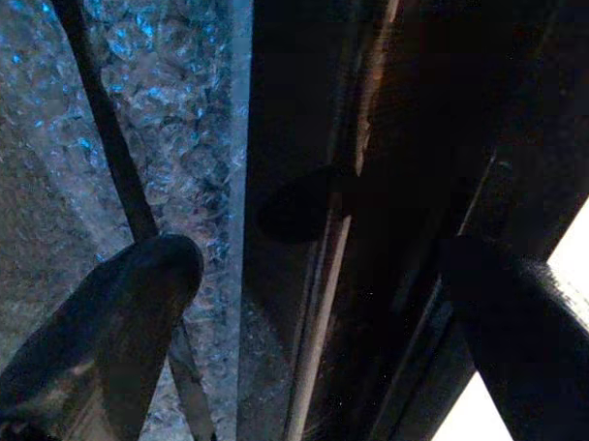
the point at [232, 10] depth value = 0.083 m
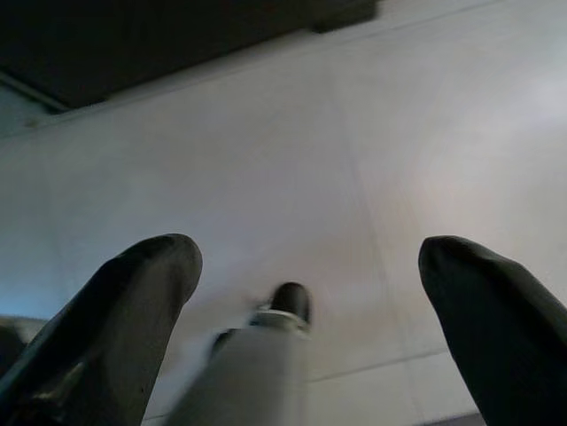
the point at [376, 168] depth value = 0.609 m
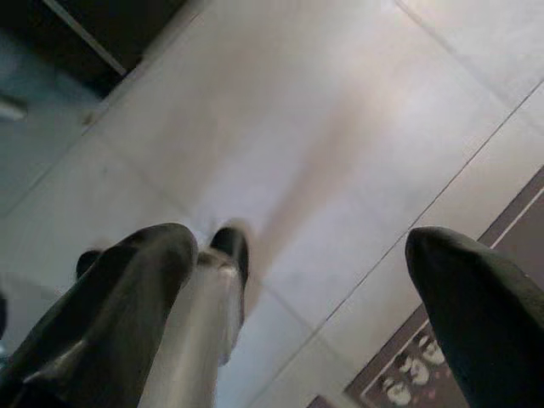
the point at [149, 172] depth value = 0.641 m
